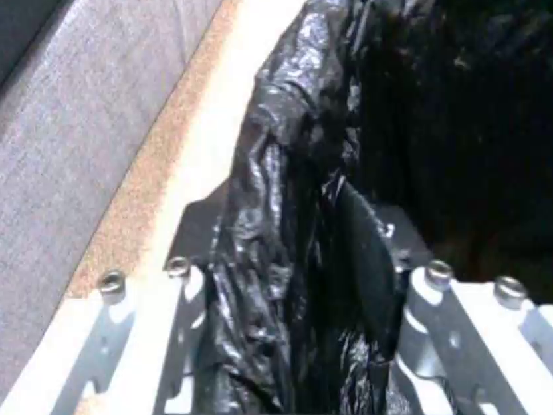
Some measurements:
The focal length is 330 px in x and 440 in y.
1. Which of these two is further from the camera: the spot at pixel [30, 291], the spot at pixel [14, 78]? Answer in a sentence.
The spot at pixel [30, 291] is deeper.
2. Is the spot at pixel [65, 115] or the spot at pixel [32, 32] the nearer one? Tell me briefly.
The spot at pixel [32, 32], it seems.
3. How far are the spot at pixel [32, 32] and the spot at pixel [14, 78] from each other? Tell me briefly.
Roughly 3.4 cm in a straight line.
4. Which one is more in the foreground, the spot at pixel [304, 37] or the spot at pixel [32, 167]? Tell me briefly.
Closer: the spot at pixel [304, 37]
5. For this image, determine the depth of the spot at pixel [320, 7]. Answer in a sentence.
That's 14.9 cm.
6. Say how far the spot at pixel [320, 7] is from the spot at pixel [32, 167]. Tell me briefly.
Roughly 30.8 cm in a straight line.
